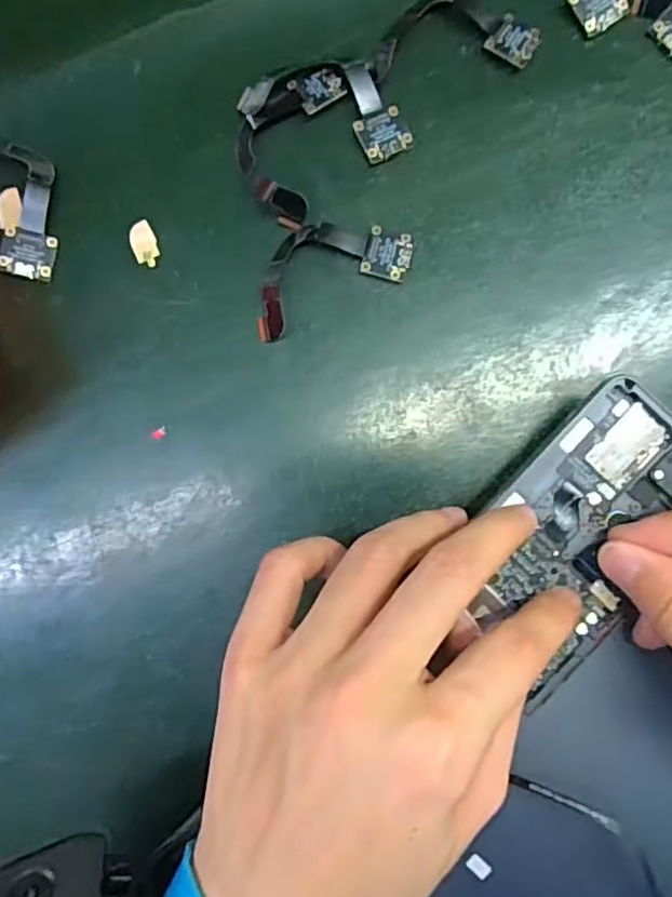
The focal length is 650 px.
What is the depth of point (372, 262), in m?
0.258
